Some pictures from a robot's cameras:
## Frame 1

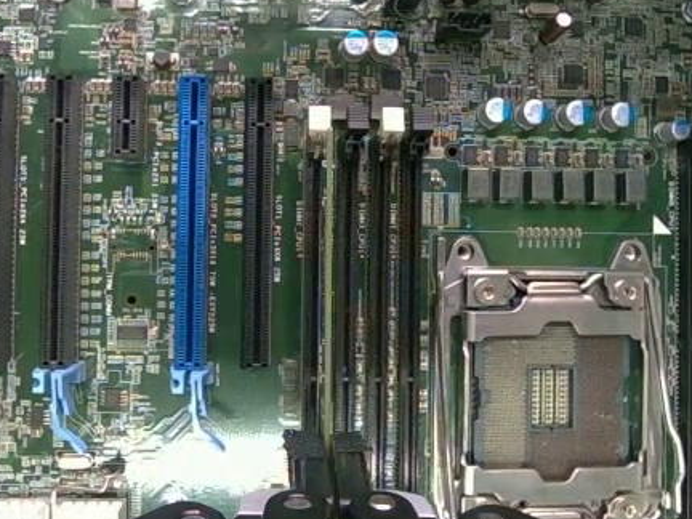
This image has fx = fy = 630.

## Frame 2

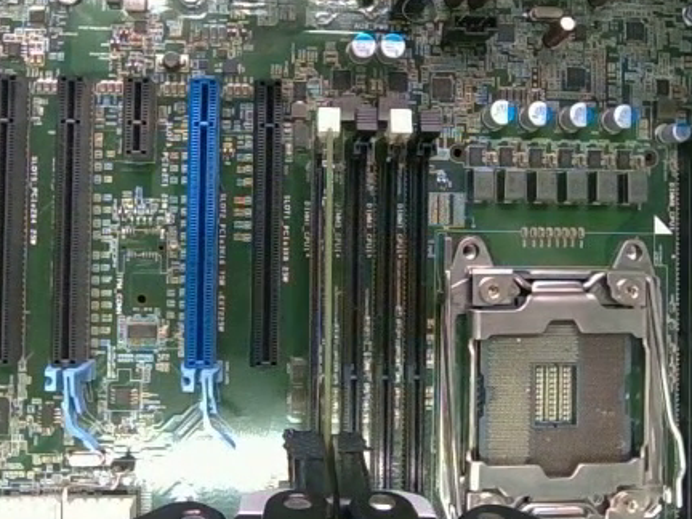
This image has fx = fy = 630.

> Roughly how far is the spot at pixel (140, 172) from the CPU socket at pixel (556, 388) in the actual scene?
About 15.5 cm
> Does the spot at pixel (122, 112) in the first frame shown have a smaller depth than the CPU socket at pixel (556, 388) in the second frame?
Yes
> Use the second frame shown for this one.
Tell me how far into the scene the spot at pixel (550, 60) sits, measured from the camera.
About 21.7 cm
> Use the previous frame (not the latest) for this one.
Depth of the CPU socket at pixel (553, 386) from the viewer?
About 21.1 cm
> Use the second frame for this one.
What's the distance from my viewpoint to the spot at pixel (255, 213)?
About 20.3 cm
